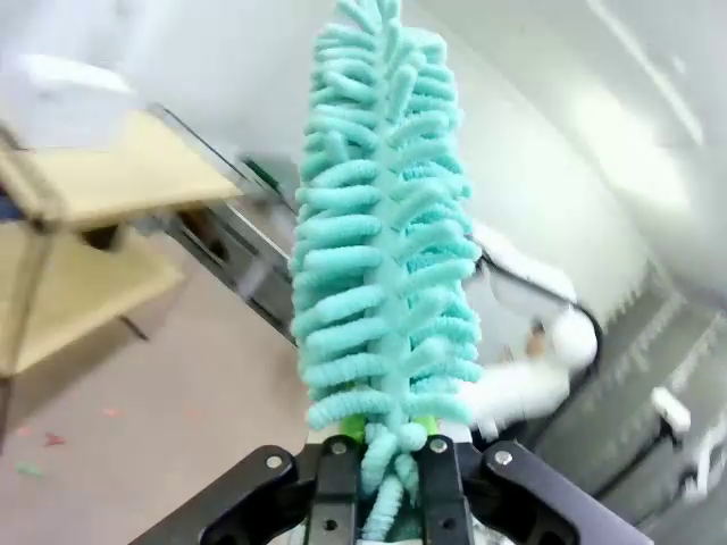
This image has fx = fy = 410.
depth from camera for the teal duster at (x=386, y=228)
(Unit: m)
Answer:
0.12 m
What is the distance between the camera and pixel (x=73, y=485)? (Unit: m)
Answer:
0.37 m
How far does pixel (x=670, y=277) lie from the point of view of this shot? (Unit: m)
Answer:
3.08 m
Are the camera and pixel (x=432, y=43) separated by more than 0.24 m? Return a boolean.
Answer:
false
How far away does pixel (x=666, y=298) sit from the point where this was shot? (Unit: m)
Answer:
2.89 m
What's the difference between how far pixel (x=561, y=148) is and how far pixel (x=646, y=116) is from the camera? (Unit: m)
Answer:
1.30 m
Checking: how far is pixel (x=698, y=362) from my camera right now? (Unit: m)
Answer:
2.22 m
